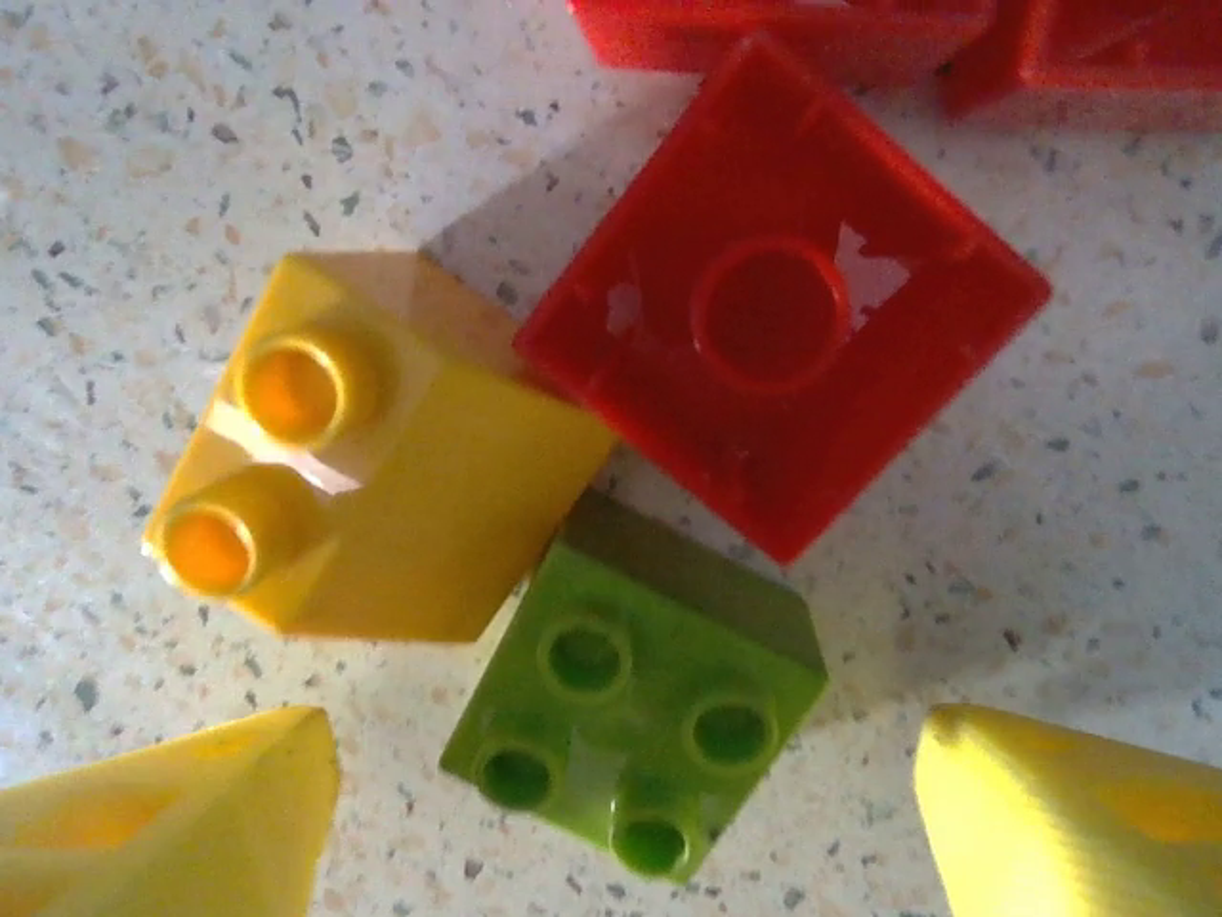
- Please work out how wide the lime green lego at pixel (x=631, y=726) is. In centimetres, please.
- Around 3.0 centimetres, I'd say.
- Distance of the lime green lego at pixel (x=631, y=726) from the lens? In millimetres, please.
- I'd estimate 78 millimetres.
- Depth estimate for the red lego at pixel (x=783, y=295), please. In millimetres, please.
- It's roughly 63 millimetres from the lens.
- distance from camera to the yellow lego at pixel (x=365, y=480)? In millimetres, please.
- About 63 millimetres from the camera.
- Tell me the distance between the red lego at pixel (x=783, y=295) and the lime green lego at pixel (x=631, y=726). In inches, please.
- Best guess: 1.8 inches.
